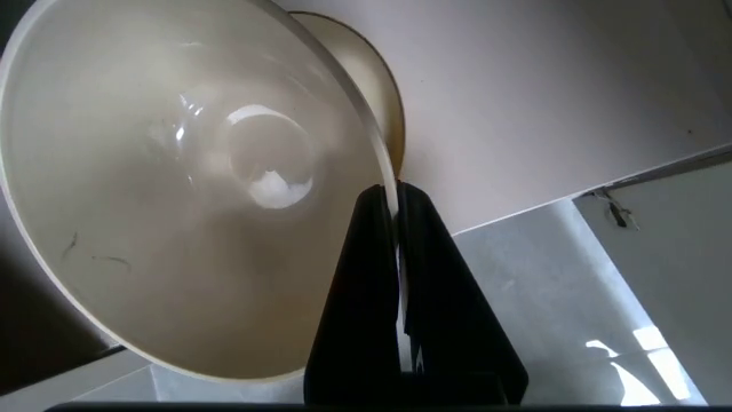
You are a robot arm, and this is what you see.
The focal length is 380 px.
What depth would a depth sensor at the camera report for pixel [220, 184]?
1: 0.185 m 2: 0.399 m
1

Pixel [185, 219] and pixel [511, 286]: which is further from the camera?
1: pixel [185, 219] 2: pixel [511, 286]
2

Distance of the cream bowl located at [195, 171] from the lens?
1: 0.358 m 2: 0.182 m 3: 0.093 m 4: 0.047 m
2

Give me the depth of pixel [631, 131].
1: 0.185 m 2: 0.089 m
1

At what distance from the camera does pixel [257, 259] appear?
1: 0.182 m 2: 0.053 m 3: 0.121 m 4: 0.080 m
1

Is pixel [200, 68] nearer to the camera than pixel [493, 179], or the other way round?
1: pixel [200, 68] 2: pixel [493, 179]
1

